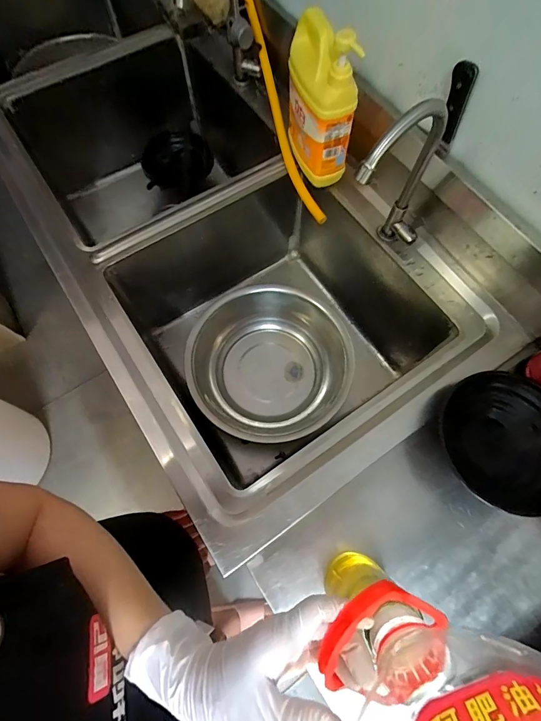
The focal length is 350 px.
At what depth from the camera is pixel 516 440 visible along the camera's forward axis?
1.670 feet

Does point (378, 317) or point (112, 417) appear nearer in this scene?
point (378, 317)

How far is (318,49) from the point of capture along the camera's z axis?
1.707ft

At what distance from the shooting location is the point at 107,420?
1231 millimetres

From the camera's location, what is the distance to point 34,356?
4.649 ft

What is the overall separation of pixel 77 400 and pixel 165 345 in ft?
2.127

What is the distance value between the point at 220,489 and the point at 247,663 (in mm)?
271

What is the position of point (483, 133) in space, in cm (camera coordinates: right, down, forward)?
(31.0, -33.1, 51.6)

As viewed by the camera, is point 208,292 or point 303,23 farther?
point 208,292

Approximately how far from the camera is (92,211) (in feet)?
3.440

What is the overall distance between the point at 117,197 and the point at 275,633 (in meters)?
1.095

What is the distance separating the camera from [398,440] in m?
0.519

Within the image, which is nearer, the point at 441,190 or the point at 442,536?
the point at 442,536

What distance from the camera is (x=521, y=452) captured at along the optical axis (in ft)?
1.660

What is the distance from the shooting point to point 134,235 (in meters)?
0.656

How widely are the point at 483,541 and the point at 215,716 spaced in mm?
442

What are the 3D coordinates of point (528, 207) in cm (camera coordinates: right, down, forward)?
(38.1, -22.6, 52.4)

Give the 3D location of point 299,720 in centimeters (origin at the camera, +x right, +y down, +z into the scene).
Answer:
(1.9, 23.1, 22.7)

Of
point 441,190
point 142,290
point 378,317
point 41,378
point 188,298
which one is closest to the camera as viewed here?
point 441,190

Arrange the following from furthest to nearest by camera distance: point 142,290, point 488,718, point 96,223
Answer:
point 96,223, point 142,290, point 488,718

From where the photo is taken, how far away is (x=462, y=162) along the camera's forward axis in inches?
22.28

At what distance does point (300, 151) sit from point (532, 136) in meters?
0.362

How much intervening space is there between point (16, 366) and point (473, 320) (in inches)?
62.25
